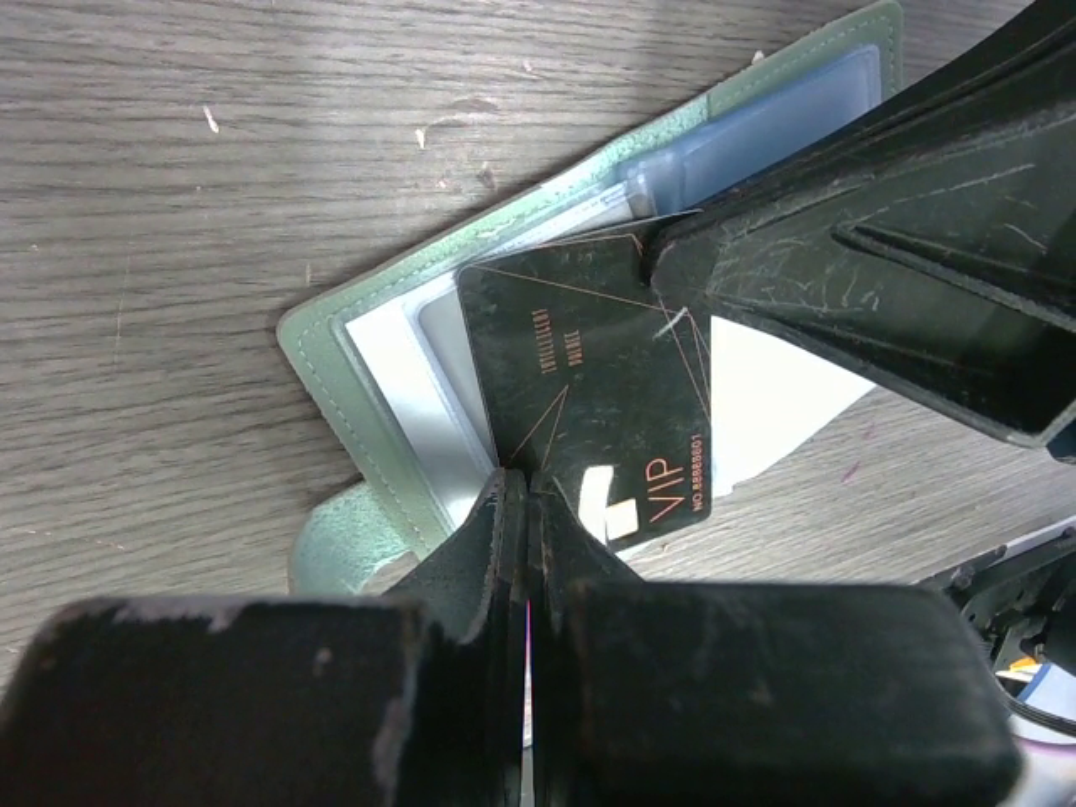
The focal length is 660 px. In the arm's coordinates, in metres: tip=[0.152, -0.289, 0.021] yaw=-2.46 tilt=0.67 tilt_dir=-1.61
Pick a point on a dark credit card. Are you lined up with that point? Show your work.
Dark credit card: pixel (592, 370)
Spot straight below the gripper: (506, 470)
Error right in the image ~ 0.016 m
Error up in the image ~ 0.026 m
Image right, in the arm's axes = (cos(yaw), sin(yaw)) = (cos(-2.46), sin(-2.46)) = (-0.777, -0.630)
Image up, in the arm's axes = (-sin(yaw), cos(yaw)) = (0.630, -0.777)
Move = error right * image right + error up * image up = 0.016 * (-0.777, -0.630) + 0.026 * (0.630, -0.777) = (0.004, -0.030) m
Goal = tip + move = (0.152, -0.289) + (0.004, -0.030) = (0.156, -0.319) m
Length of the move = sqrt(0.004**2 + (-0.030)**2) = 0.030 m
Lined up (within 0.02 m)? 0.030 >= 0.02, so no
